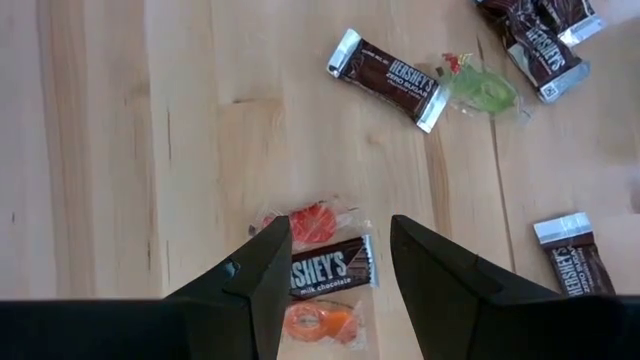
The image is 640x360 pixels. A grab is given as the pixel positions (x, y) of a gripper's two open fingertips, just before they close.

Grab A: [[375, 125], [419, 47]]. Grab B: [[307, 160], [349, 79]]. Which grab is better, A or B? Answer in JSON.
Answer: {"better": "A", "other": "finger_hits_object"}

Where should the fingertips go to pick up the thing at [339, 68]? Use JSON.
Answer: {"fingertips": [[367, 112], [406, 48]]}

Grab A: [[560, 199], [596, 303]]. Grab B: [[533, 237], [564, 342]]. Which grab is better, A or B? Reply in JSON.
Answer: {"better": "A", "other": "slips"}

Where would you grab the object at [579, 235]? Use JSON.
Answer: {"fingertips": [[526, 268], [611, 240]]}

